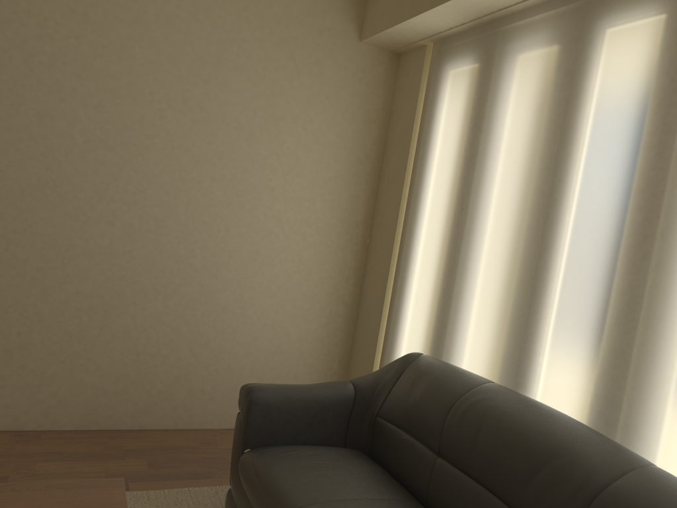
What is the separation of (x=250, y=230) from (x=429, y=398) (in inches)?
67.7

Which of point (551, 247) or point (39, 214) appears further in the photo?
point (39, 214)

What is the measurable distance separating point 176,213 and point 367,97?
1.46 metres

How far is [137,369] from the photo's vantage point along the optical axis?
3.52 metres

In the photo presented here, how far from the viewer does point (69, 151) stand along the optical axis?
127 inches

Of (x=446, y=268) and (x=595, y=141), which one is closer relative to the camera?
(x=595, y=141)

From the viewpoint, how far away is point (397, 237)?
3705mm

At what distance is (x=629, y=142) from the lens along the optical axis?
2164mm

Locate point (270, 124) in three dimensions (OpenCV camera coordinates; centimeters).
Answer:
(-42, -80, 364)

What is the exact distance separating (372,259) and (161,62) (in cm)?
178

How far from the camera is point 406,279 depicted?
348cm

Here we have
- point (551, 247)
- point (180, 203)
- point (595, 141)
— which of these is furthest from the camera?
point (180, 203)

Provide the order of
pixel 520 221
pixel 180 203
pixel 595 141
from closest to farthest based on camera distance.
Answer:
pixel 595 141 < pixel 520 221 < pixel 180 203

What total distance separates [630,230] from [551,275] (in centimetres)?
40

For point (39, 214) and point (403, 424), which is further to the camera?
point (39, 214)

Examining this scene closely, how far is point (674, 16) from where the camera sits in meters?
2.05

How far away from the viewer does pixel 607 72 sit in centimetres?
230

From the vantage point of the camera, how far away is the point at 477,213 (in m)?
2.94

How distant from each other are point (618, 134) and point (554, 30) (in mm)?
662

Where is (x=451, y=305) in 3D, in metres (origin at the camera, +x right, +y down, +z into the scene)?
(0.59, 0.27, 3.05)

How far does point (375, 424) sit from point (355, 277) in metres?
1.43

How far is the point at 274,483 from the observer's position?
2248 millimetres

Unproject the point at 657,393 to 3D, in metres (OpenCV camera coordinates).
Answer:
(1.06, 0.46, 1.95)
